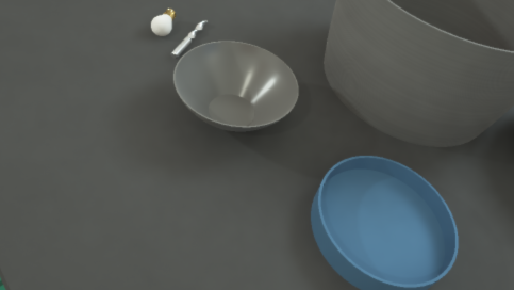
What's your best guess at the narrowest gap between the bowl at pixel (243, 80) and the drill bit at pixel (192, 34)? 4.4 centimeters
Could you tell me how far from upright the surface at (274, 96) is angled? 42 degrees
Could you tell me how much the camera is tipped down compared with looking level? 50 degrees
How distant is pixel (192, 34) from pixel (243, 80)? 8.8 centimeters
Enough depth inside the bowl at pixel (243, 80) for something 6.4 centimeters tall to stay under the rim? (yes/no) no
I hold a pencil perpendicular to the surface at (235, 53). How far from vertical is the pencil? 57 degrees
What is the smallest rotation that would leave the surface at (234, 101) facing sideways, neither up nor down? 90 degrees
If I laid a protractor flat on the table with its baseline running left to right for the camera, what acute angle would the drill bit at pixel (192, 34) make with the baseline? 69 degrees
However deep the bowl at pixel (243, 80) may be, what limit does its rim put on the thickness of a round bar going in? 10.2 centimeters
